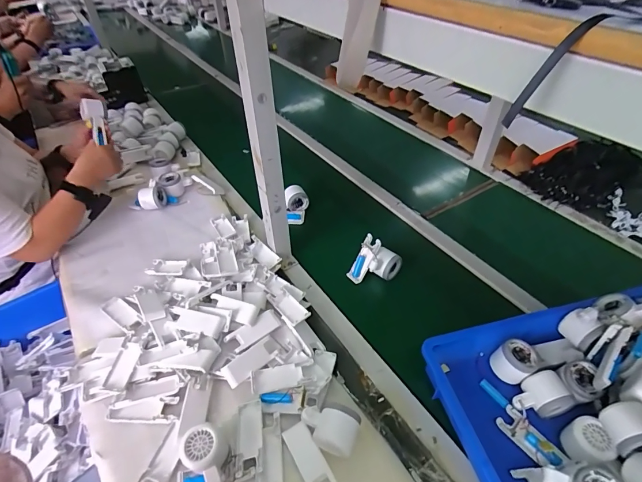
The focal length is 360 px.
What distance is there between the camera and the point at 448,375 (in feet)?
1.99

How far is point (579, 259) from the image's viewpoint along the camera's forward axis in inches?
33.56

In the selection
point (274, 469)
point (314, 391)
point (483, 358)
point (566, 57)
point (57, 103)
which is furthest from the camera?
point (57, 103)

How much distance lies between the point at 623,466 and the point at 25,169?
127.1 centimetres

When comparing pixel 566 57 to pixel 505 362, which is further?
pixel 505 362

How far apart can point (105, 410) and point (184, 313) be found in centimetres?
18.3

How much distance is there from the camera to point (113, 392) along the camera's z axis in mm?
581

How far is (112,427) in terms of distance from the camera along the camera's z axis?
21.84 inches

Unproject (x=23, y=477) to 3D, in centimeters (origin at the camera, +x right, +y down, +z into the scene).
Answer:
(-25.2, 20.0, 30.6)

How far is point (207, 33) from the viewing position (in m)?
2.24

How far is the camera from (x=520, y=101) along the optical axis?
0.24 m

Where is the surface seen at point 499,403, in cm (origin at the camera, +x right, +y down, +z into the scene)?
(28.0, 25.5, 56.8)

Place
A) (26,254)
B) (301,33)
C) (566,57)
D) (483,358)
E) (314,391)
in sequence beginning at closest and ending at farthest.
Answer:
(566,57), (314,391), (483,358), (26,254), (301,33)

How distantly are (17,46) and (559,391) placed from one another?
2373 millimetres

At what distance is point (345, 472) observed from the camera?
0.52m

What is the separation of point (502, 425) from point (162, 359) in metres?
0.54

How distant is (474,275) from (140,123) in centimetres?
112.6

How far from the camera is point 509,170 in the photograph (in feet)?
3.56

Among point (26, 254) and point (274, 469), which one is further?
point (26, 254)

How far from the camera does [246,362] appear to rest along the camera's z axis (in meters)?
0.61

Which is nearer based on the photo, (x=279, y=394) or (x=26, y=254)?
(x=279, y=394)

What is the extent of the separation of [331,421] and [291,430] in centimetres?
7.4

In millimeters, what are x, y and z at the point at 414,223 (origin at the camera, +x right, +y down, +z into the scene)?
(240, -45, 934)
